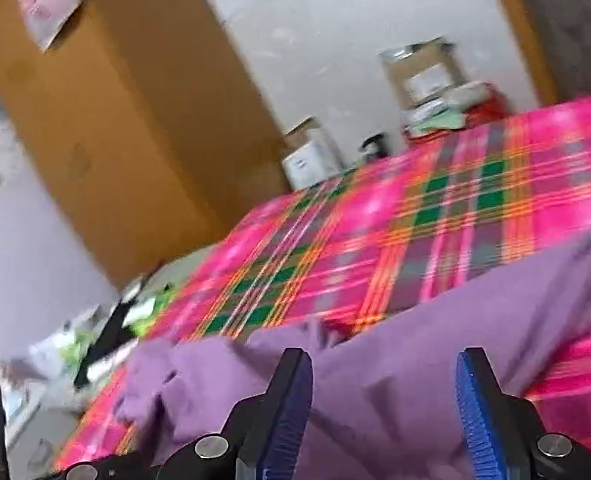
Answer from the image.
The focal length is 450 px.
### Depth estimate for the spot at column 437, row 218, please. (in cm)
49.3 centimetres

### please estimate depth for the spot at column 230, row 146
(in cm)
153.5 centimetres

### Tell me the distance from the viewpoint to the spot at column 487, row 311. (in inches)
11.3 inches

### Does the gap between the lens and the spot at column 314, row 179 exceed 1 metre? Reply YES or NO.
YES

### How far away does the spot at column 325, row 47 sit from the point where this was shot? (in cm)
149.9 centimetres

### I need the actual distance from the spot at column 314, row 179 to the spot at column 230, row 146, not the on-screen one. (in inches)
13.7 inches

